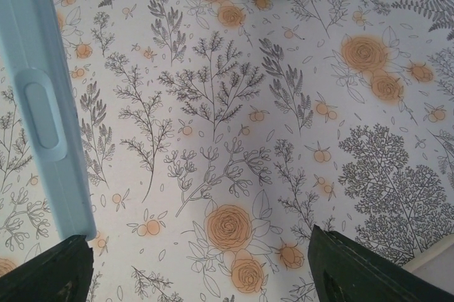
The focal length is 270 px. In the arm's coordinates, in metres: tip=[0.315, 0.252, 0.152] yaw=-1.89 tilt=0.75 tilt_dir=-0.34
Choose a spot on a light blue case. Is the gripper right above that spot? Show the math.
Light blue case: pixel (23, 18)
Going straight down, the gripper lands at: (204, 243)
Offset right in the image ≈ -0.046 m
Offset up in the image ≈ 0.055 m
Image right, in the arm's axes = (cos(yaw), sin(yaw)) = (cos(-1.89), sin(-1.89)) = (-0.314, -0.949)
Image up, in the arm's axes = (-sin(yaw), cos(yaw)) = (0.949, -0.314)
Move = offset right × image right + offset up × image up = -0.046 × (-0.314, -0.949) + 0.055 × (0.949, -0.314) = (0.067, 0.026) m
Goal = tip + move = (0.315, 0.252) + (0.067, 0.026) = (0.382, 0.278) m
Distance to move = √(0.067² + 0.026²) = 0.072 m
Lined up (within 0.02 m)? 0.072 ≥ 0.02, so no
